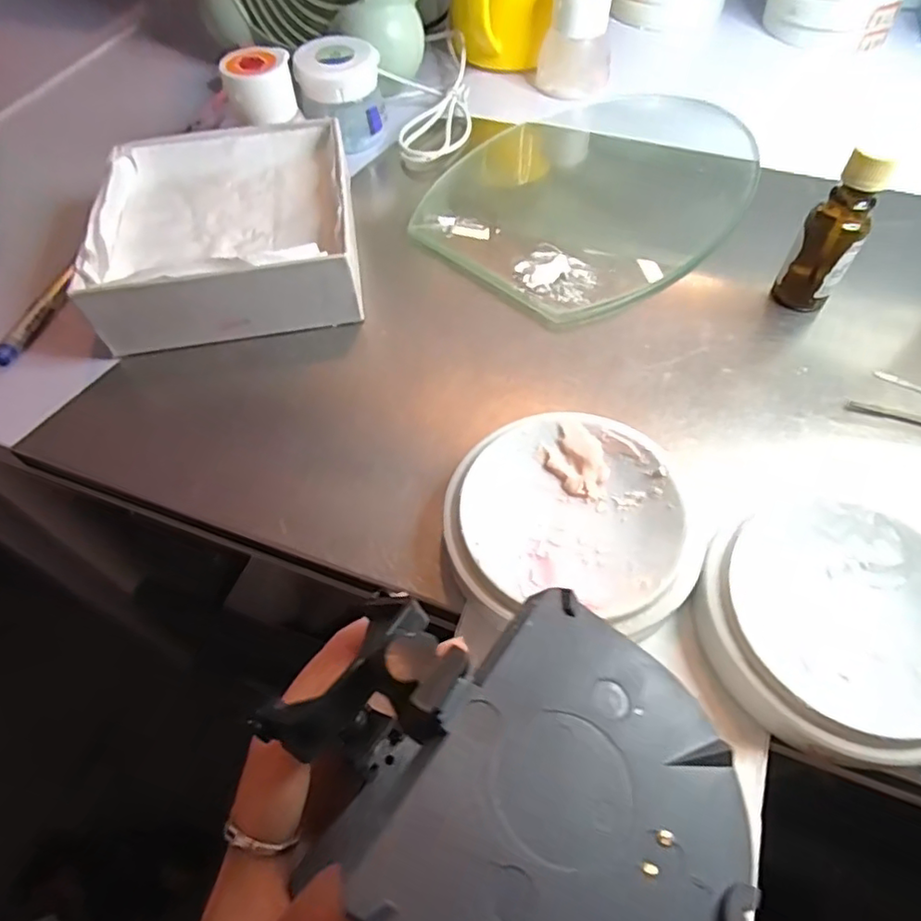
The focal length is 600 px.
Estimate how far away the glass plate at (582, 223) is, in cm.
35.9
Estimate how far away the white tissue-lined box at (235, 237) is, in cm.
31.7
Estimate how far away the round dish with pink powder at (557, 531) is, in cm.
22.6
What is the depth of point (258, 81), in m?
0.326
